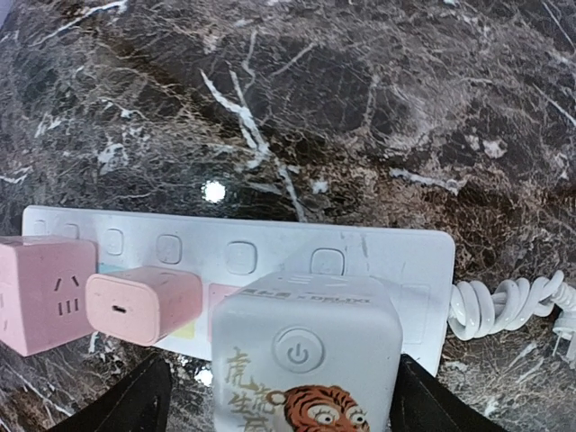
Q: Does the end effector need a leftward or rightward shift to align with the power strip at (229, 252)?
A: left
Q: What's the distance from my viewpoint to the power strip at (229, 252) (mm)?
A: about 150 mm
